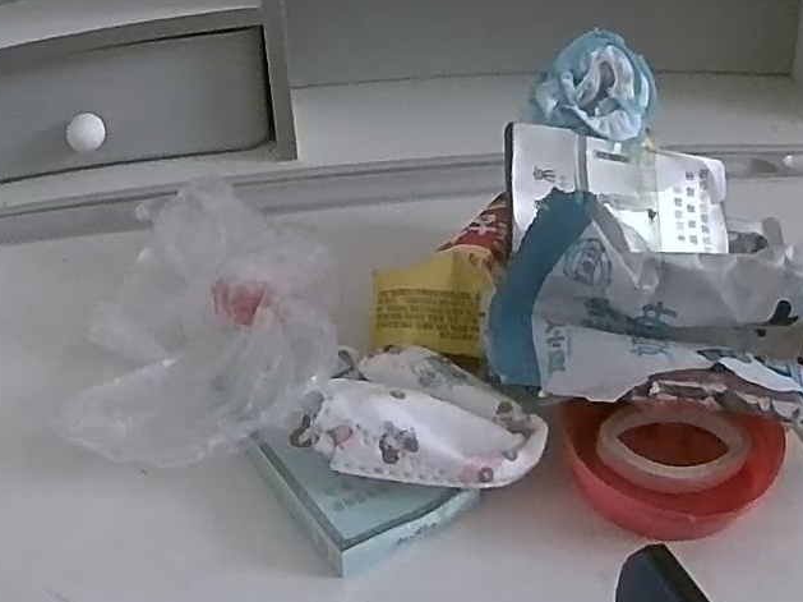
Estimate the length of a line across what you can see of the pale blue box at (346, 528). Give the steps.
True size ≈ 3.4 cm
Edges: (333, 575), (362, 479)
Size in pixels = √((362 − 333)² + (575 − 479)²) = 100 px
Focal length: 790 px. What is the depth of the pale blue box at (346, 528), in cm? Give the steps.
Distance from the camera = focal length × true size / size in pixels = 790 × 3.4 / 100 = 26.9 cm
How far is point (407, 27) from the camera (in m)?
0.58
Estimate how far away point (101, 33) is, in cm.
44.0
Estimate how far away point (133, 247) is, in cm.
42.7
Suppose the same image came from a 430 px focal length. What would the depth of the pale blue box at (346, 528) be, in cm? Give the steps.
Distance from the camera = focal length × true size / size in pixels = 430 × 3.4 / 100 = 14.6 cm
